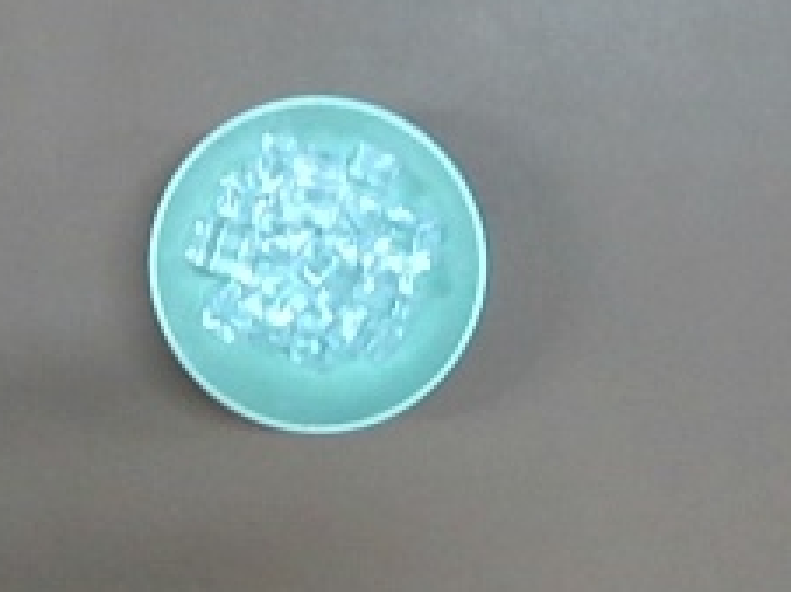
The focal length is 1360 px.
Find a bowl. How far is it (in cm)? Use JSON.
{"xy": [173, 264], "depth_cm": 55.2}
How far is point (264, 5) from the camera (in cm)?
57.5
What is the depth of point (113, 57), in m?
0.574
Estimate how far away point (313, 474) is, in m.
0.607
